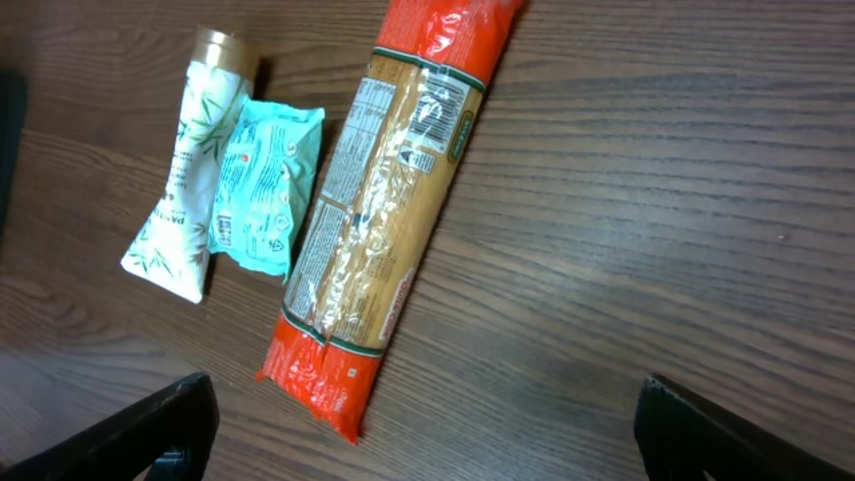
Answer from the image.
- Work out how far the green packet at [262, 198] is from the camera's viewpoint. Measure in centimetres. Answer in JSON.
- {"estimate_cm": 31.8}
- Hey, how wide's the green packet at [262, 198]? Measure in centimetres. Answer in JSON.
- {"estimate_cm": 7.3}
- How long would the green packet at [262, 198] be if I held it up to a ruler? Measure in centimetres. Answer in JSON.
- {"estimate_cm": 12.9}
